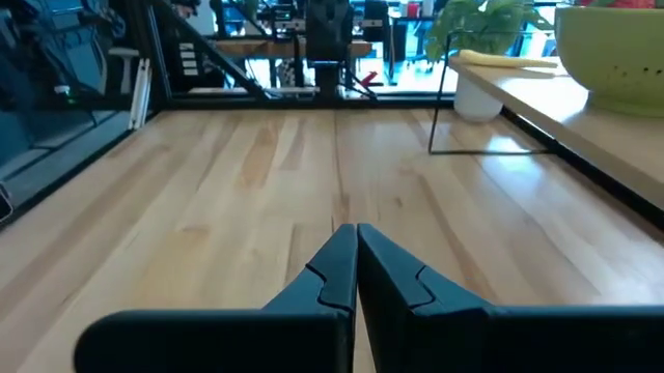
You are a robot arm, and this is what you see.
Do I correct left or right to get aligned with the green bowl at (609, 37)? right
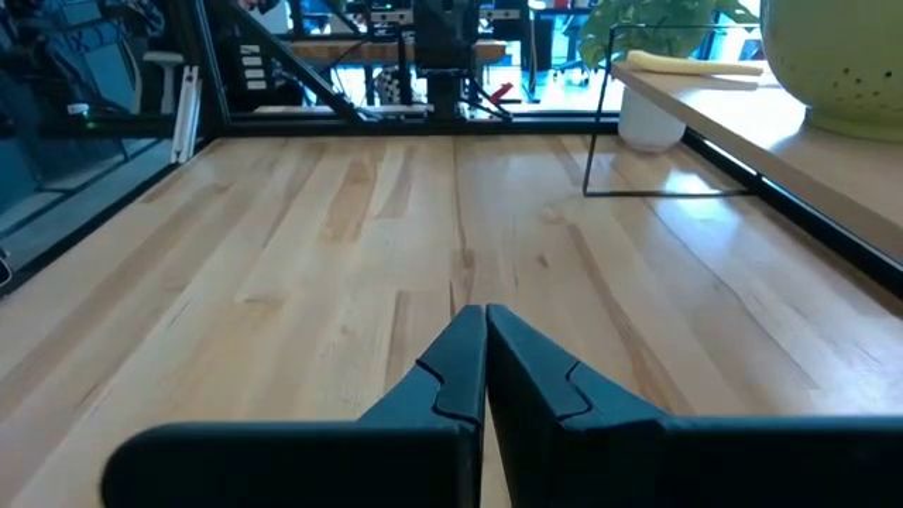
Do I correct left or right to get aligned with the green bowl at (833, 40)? right
